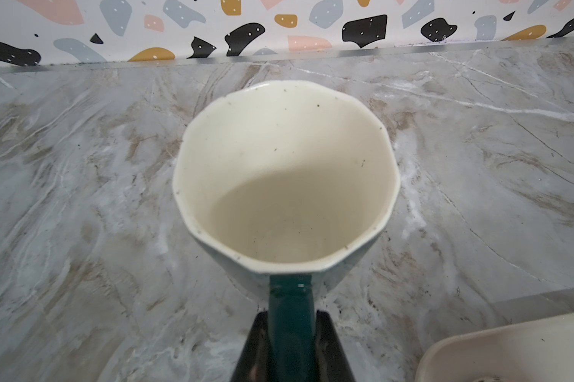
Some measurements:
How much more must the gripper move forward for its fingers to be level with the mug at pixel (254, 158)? Approximately 2.3 in.
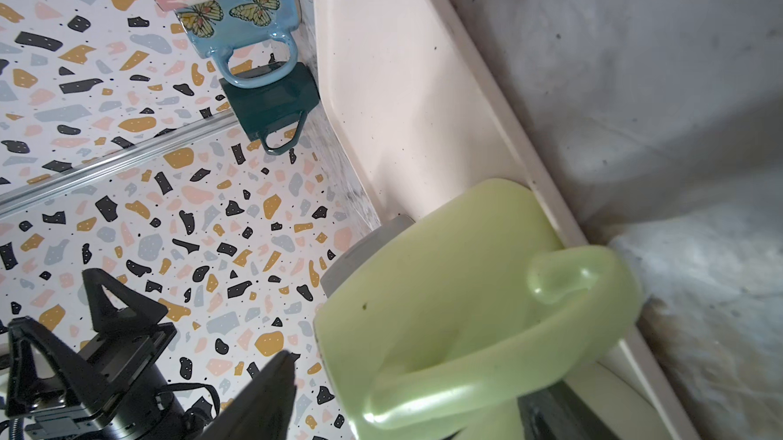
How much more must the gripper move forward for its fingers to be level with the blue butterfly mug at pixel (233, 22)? Approximately 11.0 in.
